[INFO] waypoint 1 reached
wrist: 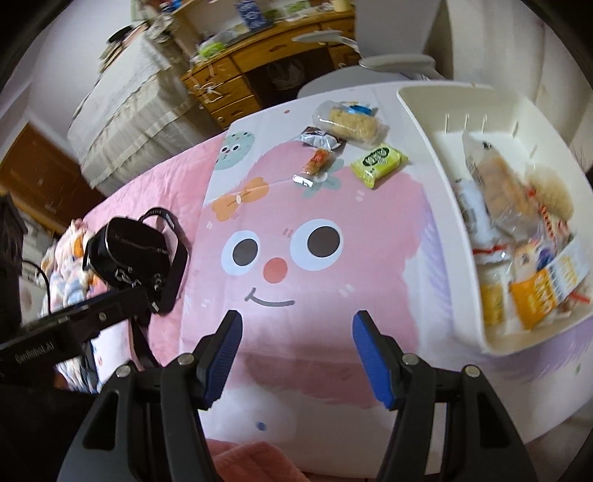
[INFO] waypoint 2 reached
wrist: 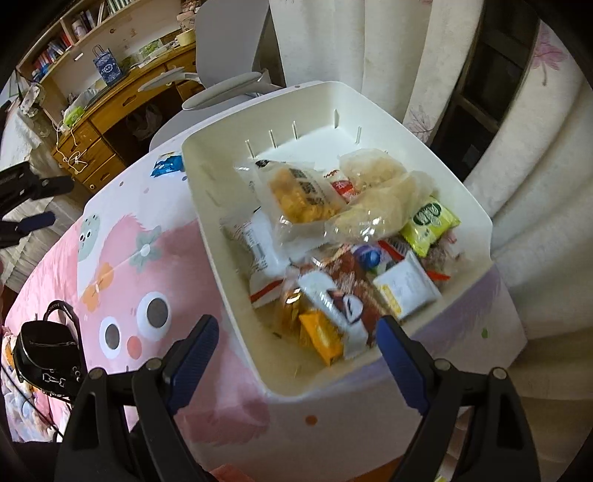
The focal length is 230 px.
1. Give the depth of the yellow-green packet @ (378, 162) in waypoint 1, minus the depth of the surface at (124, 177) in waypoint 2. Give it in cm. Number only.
-10.8
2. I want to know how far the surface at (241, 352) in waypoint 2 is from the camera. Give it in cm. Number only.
23.1
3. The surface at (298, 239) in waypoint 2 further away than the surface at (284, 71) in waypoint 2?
No.
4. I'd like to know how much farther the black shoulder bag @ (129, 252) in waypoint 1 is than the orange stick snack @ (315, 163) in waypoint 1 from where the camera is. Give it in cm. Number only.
17.3
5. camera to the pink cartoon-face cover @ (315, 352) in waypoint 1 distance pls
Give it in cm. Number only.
23.3
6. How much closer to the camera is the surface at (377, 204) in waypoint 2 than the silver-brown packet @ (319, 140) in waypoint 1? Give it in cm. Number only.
14.2
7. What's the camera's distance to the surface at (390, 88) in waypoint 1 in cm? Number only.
34.7
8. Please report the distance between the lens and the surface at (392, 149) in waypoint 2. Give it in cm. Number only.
25.1
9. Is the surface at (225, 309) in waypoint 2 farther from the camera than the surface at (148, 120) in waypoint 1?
No.
